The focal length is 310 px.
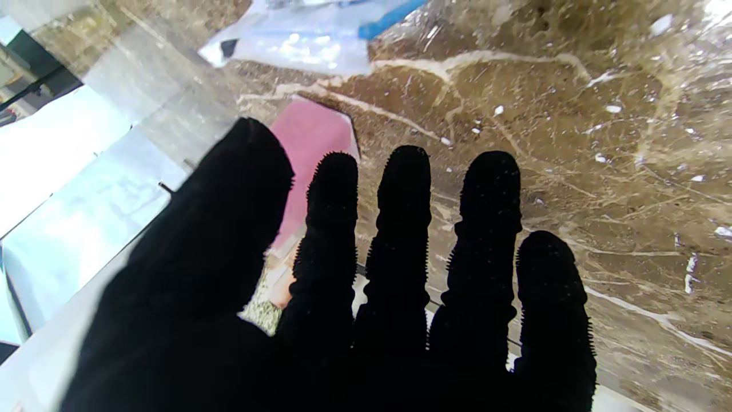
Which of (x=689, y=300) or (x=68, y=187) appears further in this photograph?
(x=68, y=187)

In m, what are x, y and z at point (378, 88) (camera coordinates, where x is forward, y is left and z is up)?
(0.189, -0.005, 0.074)

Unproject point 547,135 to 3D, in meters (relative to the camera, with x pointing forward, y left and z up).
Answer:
(0.153, -0.087, 0.037)

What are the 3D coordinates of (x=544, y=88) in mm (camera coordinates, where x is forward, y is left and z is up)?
(135, -75, 53)

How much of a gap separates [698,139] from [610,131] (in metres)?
0.028

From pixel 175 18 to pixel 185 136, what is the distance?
331mm

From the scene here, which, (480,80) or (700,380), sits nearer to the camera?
(480,80)

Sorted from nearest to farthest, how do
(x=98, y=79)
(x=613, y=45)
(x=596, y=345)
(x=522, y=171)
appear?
(x=613, y=45), (x=522, y=171), (x=596, y=345), (x=98, y=79)

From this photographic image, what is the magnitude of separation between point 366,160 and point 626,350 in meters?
0.298

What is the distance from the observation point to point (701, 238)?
0.150 metres

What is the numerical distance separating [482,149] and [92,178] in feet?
8.414

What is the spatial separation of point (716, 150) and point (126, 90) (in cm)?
71.2

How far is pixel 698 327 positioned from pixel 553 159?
16.7 centimetres

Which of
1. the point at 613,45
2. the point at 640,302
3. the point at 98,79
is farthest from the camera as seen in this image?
the point at 98,79

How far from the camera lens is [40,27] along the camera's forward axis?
522mm

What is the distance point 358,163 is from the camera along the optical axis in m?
0.280

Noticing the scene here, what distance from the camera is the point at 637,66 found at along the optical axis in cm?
10.9

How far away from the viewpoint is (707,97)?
10.5 centimetres

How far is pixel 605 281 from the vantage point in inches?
8.73

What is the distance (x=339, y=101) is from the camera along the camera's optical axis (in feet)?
0.723

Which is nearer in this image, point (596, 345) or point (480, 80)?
point (480, 80)

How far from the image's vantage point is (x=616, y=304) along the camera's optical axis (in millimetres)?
236

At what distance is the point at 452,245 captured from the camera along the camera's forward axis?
0.311m
